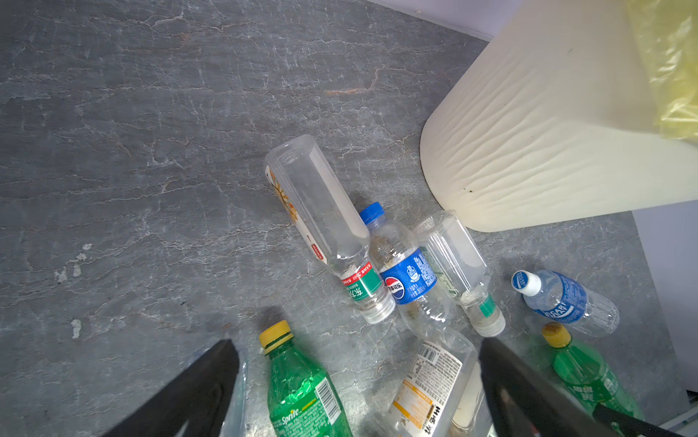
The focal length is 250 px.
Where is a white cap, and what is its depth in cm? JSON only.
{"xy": [527, 284], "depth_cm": 34.6}
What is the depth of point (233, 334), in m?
0.26
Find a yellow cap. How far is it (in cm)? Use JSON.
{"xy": [556, 334], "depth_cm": 34.8}
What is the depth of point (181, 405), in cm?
7.1
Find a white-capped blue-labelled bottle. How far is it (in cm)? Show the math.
Pixel: (558, 298)
Endpoints: (512, 277), (618, 324)
Apparent size = sqrt((618 - 512)^2 + (324 - 277)^2) = 116 px
Physical size: about 16.6 cm
Depth = focal length * physical size / apparent size = 250 * 16.6 / 116 = 35.8 cm
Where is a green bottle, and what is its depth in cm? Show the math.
Pixel: (306, 410)
Endpoints: (267, 399), (327, 374)
Apparent size = sqrt((327 - 267)^2 + (399 - 374)^2) = 65 px
Physical size: about 5.7 cm
Depth = focal length * physical size / apparent size = 250 * 5.7 / 65 = 21.9 cm
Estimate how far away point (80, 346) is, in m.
0.22
